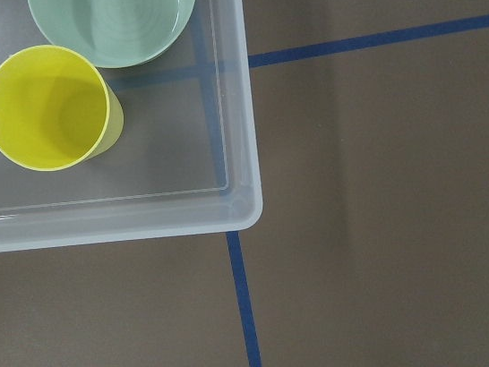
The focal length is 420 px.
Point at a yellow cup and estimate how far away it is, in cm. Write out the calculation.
Pixel: (53, 114)
Edge pixels: (18, 53), (78, 162)
Size in the image = sqrt((78 - 18)**2 + (162 - 53)**2) = 124 px
Real size ~ 8.7 cm
Depth = focal length * real size / size in the image = 420 * 8.7 / 124 = 29.5 cm
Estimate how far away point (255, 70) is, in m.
0.336
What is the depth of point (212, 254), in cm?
33.3
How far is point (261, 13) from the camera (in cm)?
33.6
